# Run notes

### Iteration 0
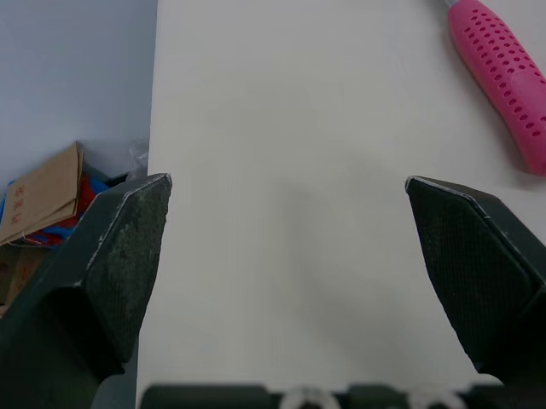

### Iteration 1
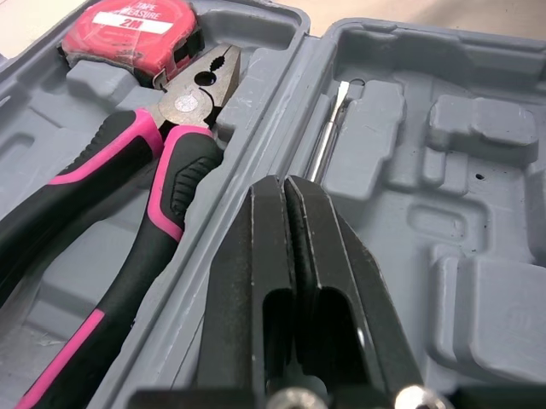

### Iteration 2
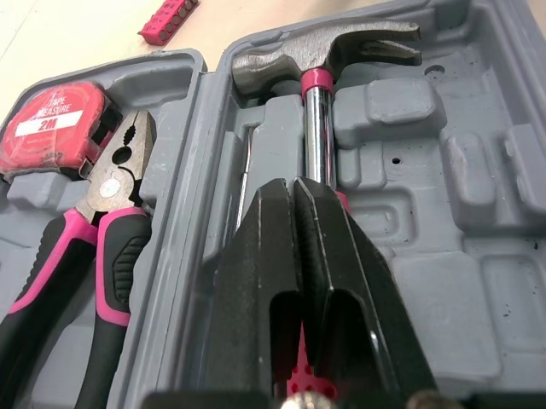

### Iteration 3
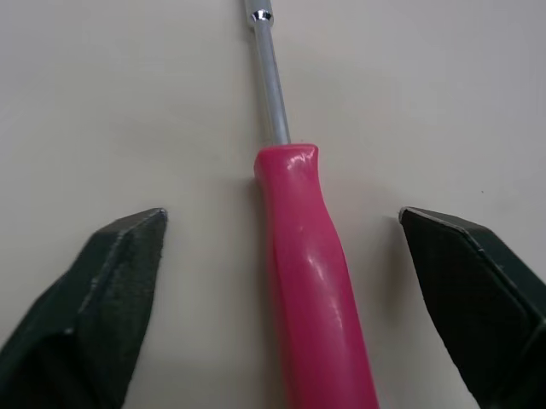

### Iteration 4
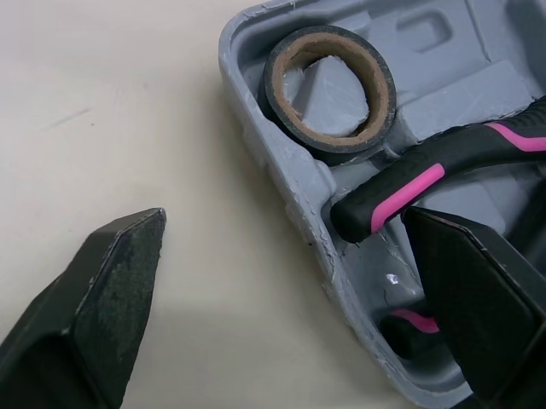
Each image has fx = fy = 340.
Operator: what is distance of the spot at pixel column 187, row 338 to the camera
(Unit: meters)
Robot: about 0.094 metres
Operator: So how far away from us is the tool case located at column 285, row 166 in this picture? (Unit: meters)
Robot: about 0.086 metres
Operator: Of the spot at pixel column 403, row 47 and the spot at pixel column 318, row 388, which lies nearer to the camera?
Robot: the spot at pixel column 318, row 388
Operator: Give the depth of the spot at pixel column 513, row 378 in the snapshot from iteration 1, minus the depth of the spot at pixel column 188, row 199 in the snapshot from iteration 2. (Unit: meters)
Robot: -0.047 metres
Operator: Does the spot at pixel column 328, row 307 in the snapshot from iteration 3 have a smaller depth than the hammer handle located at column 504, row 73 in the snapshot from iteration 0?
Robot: yes
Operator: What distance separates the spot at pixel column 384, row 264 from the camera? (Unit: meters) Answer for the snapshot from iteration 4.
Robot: about 0.106 metres
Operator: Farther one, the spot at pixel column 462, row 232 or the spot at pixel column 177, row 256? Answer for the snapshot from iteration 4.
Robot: the spot at pixel column 177, row 256
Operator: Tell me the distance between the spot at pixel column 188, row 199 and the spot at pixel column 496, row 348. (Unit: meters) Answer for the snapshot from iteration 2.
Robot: about 0.100 metres
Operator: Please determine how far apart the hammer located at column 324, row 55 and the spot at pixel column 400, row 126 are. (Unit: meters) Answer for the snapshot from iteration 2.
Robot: about 0.042 metres
